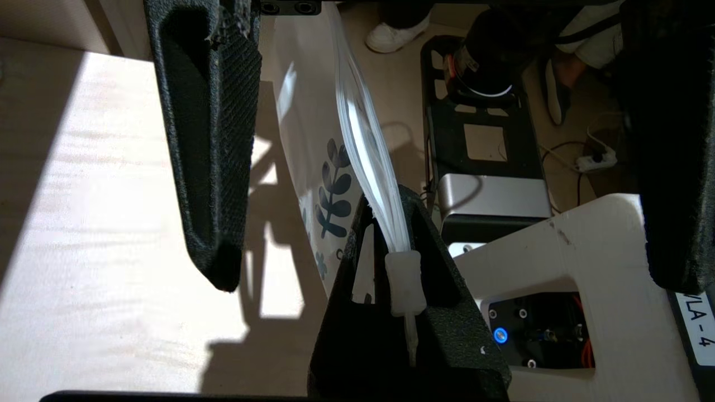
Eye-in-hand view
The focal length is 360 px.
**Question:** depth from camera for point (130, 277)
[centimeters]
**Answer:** roughly 23.4 cm

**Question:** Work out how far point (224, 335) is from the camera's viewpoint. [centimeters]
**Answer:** roughly 23.6 cm

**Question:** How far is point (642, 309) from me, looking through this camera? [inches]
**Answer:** roughly 7.1 in

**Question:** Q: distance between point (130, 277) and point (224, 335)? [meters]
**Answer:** roughly 0.071 m

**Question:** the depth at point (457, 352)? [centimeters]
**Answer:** roughly 7.0 cm

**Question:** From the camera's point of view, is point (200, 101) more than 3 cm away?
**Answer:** yes

